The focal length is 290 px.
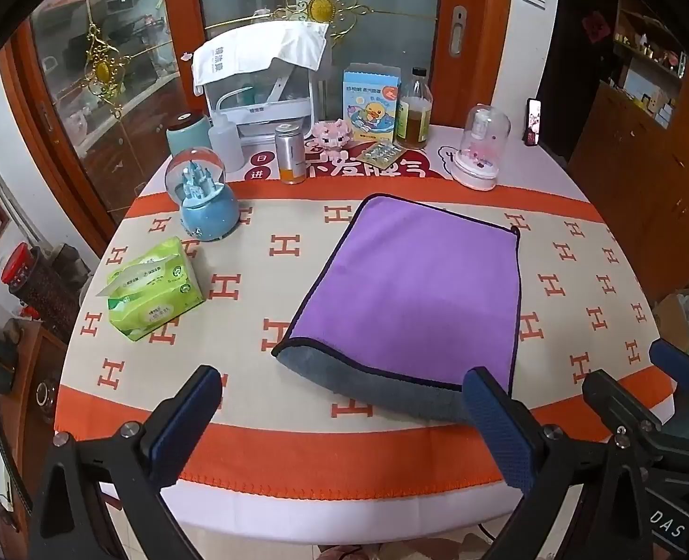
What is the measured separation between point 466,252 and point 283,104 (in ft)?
1.603

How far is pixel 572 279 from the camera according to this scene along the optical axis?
16.18 inches

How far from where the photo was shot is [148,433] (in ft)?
0.202

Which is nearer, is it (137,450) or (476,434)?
(137,450)

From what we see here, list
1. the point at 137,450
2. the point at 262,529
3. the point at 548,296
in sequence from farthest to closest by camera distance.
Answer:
1. the point at 548,296
2. the point at 262,529
3. the point at 137,450

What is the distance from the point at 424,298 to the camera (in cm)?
38.2

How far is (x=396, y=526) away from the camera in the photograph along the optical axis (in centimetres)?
22.0

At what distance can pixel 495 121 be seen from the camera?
436 mm

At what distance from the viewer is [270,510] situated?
228 mm

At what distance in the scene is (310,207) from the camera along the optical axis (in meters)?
0.493

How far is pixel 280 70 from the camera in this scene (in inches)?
19.19

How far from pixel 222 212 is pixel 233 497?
1.309 ft

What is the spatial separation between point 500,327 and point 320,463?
0.950 feet

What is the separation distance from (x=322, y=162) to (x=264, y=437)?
20.82 inches

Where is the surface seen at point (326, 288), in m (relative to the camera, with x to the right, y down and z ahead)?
(-0.024, 0.011, 0.389)

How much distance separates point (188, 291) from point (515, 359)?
444 mm

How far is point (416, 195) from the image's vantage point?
0.520 meters

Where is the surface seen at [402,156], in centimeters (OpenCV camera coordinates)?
(13.4, -28.1, 60.8)

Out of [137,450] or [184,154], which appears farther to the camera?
[184,154]

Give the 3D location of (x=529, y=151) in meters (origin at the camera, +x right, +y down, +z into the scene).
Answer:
(0.569, -0.396, 0.692)

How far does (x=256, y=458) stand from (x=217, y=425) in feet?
0.202

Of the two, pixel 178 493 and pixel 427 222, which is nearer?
pixel 178 493

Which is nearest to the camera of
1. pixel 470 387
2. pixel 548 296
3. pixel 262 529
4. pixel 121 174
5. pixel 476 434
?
pixel 470 387
